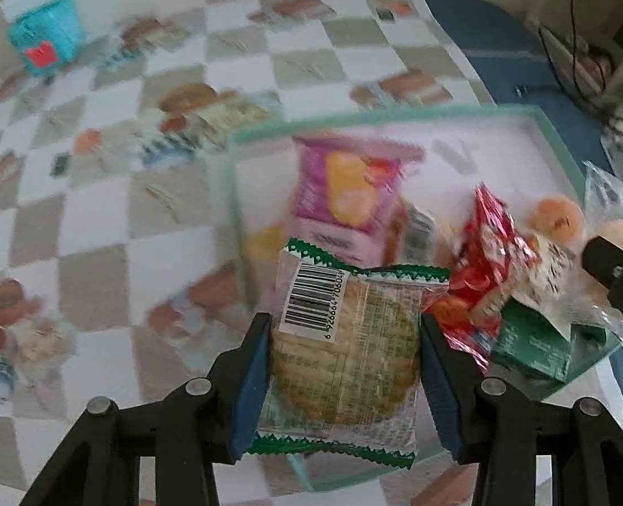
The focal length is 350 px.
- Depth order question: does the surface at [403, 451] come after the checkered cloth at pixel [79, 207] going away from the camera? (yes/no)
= no
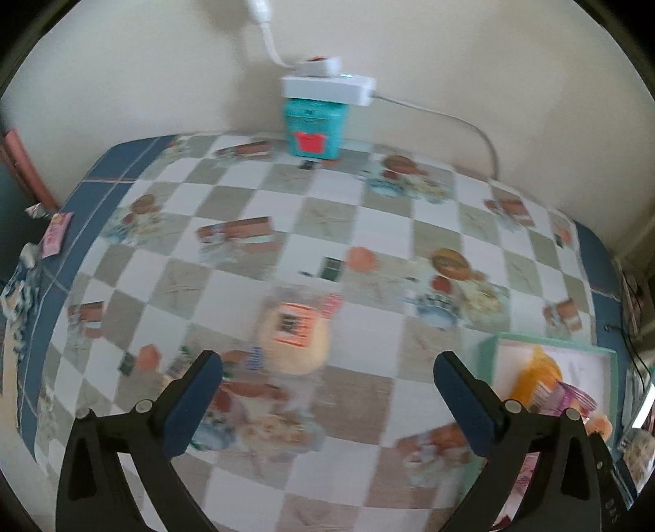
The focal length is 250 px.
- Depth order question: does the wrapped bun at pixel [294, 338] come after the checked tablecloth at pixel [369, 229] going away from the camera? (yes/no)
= no
